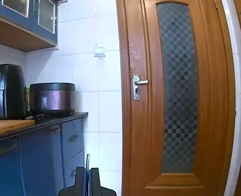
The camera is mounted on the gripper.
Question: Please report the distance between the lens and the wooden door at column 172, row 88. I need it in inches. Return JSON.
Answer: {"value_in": 51.6}

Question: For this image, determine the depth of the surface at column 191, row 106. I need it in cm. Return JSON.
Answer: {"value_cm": 129.7}

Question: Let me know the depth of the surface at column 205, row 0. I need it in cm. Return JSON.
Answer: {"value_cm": 127.0}

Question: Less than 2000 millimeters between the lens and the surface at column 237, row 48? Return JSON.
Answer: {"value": true}

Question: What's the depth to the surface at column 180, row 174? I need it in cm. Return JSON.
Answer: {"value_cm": 129.8}

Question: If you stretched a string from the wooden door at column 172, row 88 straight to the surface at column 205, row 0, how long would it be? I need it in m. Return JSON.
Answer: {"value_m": 0.814}

